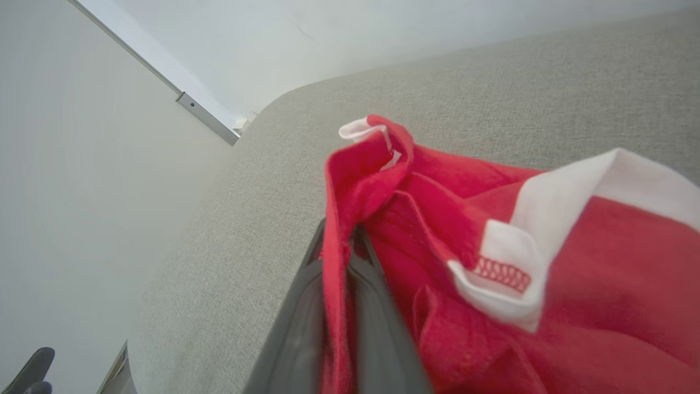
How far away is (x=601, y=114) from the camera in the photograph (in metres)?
0.152

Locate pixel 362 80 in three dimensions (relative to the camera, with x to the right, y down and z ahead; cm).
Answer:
(1.6, -14.3, 33.3)

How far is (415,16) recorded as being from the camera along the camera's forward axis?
0.359m

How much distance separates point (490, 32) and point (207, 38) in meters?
0.552

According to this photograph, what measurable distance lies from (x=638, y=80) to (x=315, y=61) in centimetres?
45.6

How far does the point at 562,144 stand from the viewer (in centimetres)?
15.0

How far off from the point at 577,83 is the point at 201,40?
682 mm

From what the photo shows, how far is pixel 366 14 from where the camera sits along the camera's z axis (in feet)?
1.268

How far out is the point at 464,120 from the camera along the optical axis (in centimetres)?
19.9

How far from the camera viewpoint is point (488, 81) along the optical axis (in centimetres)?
21.4

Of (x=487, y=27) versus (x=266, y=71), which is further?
(x=266, y=71)

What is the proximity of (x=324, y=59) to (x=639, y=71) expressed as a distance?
433mm

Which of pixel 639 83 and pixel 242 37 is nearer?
pixel 639 83

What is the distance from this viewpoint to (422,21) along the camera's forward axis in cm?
36.0

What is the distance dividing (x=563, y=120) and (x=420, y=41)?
0.286 meters

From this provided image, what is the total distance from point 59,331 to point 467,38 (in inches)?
42.60

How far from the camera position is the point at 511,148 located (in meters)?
0.163

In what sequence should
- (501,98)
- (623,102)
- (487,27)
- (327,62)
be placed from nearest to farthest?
(623,102) → (501,98) → (487,27) → (327,62)

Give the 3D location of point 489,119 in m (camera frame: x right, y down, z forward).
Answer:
(0.097, -0.053, 0.187)

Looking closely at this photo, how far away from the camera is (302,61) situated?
51.5cm

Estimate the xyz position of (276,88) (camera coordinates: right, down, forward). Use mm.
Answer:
(-164, -243, 609)

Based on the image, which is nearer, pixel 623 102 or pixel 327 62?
pixel 623 102

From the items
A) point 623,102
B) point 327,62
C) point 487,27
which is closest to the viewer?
point 623,102
